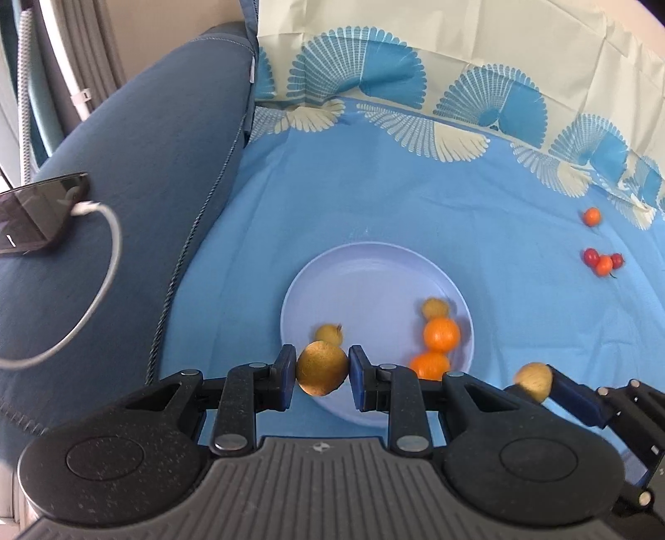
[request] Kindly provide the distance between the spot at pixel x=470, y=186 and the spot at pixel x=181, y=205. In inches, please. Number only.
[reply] 16.5
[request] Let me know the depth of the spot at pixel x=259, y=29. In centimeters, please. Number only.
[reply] 41.2
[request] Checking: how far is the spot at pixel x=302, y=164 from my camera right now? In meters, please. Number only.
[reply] 0.438
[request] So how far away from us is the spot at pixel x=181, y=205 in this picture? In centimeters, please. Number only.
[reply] 30.0
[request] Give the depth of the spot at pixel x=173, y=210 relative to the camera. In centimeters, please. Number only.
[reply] 28.4
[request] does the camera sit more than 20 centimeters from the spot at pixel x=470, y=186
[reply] yep
